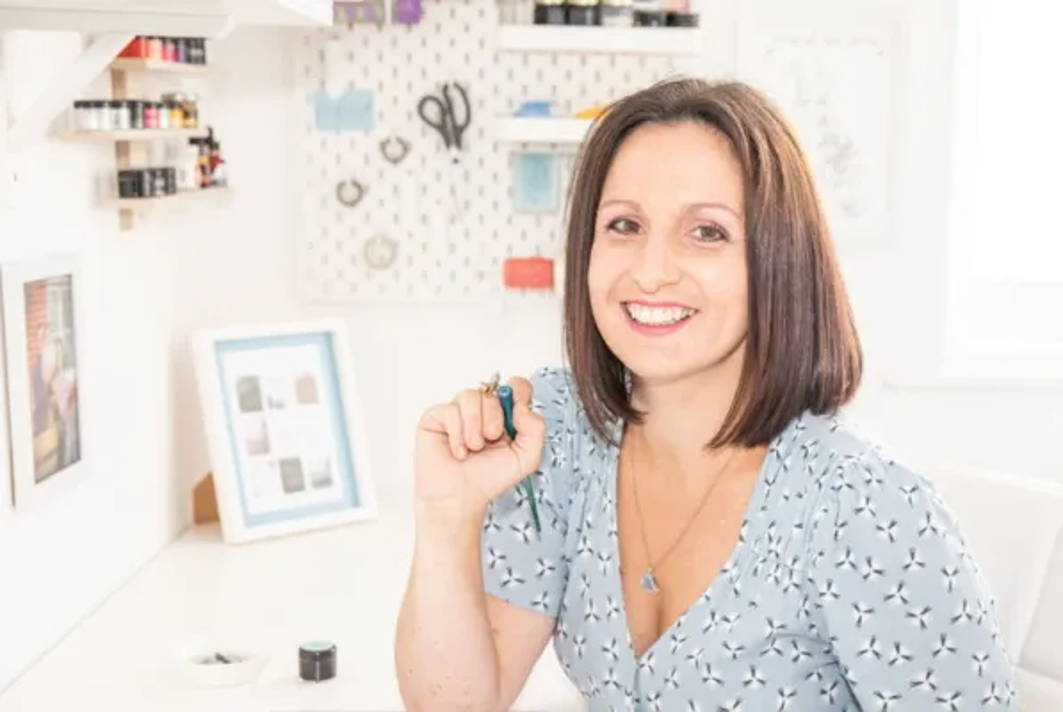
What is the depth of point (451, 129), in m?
2.613
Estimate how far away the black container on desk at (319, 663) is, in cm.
173.6
